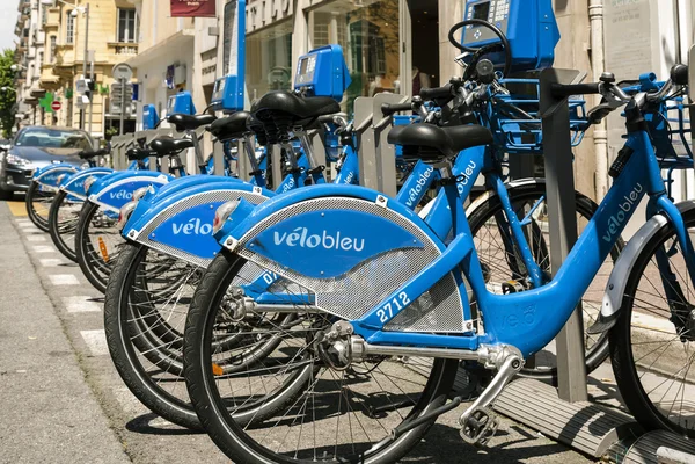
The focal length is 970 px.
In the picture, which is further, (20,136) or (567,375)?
(20,136)

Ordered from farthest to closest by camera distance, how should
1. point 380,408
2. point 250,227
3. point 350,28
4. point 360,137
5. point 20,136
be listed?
point 20,136, point 350,28, point 360,137, point 380,408, point 250,227

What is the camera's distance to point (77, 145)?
19.2 meters

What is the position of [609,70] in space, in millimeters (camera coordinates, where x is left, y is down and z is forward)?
(-2665, -1641, 9867)

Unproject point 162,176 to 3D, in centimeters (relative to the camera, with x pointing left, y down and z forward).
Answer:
(120, -36, 630)

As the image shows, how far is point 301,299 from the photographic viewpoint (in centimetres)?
320

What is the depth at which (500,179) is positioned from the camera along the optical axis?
417 cm

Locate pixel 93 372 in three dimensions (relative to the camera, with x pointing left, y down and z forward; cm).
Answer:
(132, 73, 503)

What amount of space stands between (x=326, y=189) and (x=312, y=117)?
48.4 inches

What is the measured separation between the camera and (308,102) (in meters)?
4.18

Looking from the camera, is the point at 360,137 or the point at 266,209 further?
the point at 360,137

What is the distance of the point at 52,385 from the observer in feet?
15.6

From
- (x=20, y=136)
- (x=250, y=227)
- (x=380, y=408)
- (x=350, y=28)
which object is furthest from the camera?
(x=20, y=136)

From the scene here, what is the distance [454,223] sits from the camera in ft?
10.7

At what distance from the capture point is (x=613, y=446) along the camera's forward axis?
3.51 meters

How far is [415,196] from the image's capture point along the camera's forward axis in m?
4.28

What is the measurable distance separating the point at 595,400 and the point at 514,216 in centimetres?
88

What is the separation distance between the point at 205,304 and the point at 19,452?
3.93 ft

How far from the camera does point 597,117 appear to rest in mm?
3779

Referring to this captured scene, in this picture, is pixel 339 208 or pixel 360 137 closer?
pixel 339 208

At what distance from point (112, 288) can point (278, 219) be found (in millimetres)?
1253

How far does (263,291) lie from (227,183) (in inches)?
36.0

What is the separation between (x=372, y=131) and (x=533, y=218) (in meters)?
1.27
